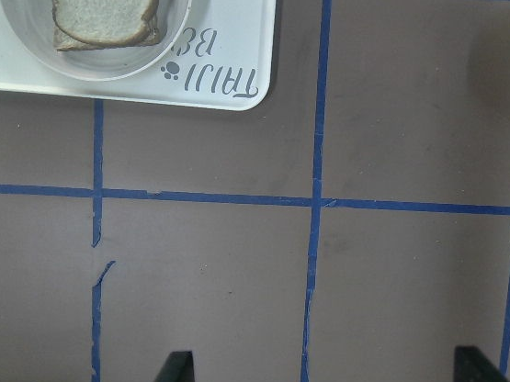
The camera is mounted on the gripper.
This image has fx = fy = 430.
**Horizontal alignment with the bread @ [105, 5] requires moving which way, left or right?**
Left

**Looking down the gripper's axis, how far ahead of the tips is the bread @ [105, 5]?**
11.2 in

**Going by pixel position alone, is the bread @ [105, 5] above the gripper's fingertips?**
Yes

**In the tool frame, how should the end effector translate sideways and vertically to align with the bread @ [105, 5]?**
Left by 7.6 in, up by 8.8 in

